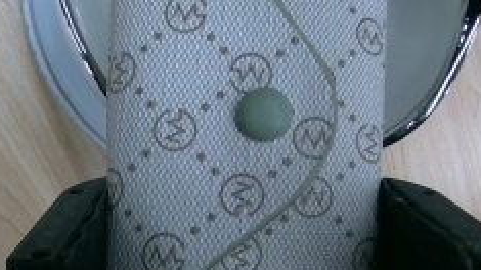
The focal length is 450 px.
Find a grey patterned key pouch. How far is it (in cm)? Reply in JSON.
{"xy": [250, 15], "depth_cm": 8.5}
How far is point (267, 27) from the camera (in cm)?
8.5
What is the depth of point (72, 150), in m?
0.20
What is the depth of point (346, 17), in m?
0.09
